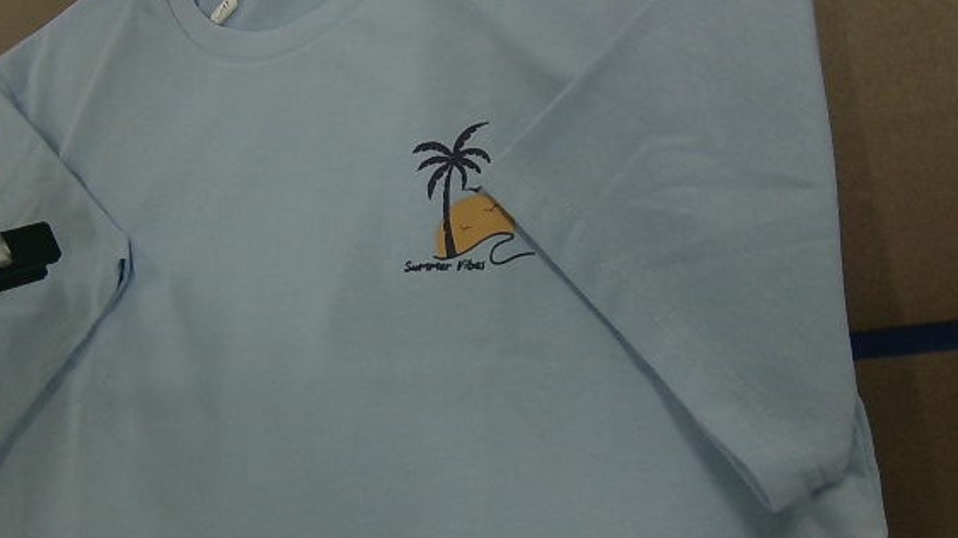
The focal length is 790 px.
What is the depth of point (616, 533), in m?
0.294
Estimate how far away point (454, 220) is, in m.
0.359
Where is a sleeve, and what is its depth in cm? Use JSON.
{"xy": [672, 183], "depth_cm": 31.5}
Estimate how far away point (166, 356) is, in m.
0.417
